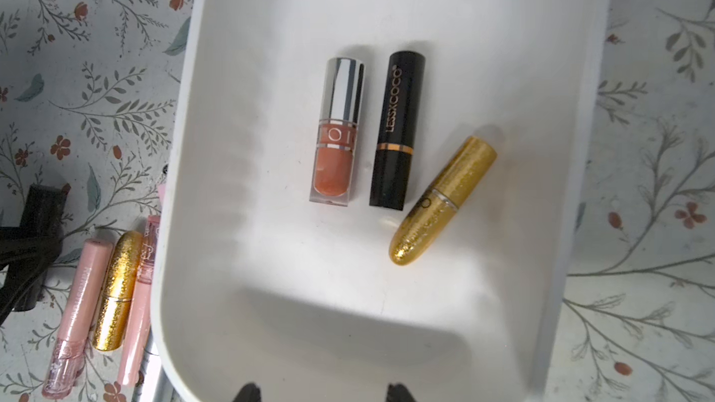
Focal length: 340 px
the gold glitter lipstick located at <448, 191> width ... 19 mm
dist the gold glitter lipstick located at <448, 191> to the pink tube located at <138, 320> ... 205 mm
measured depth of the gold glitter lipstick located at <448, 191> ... 180 mm
